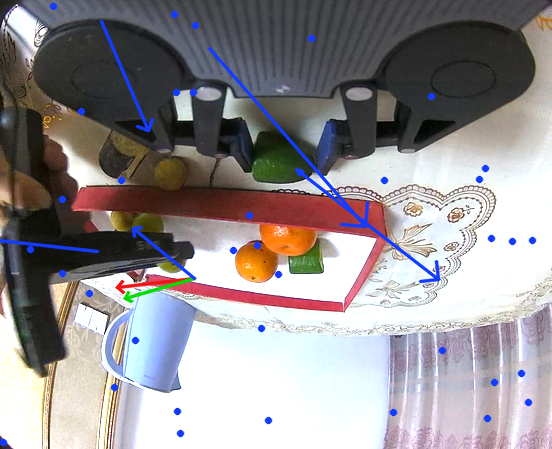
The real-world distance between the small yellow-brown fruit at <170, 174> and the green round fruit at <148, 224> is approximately 88 mm.
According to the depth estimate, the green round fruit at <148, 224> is 235 mm from the camera.
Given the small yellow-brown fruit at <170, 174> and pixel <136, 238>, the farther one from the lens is the small yellow-brown fruit at <170, 174>.
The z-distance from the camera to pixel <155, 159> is 186 mm.
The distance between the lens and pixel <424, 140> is 83 mm.
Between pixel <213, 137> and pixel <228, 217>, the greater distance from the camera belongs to pixel <228, 217>.
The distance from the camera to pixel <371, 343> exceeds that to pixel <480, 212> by 974 mm.
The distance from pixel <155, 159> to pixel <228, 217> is 81 mm.
